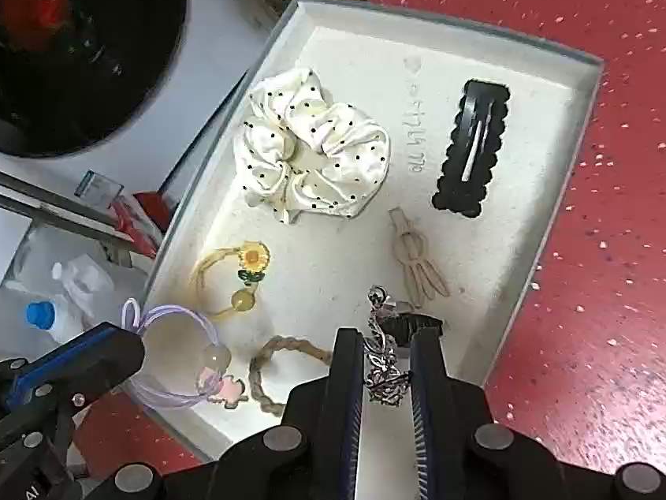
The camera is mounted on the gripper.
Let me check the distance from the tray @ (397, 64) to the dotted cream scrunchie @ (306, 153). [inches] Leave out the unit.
3.3
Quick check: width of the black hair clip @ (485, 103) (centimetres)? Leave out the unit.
2.7
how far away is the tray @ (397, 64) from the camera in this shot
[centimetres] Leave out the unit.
30.8
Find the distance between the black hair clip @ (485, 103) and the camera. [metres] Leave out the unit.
0.271
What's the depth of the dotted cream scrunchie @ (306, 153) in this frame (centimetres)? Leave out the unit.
29.9
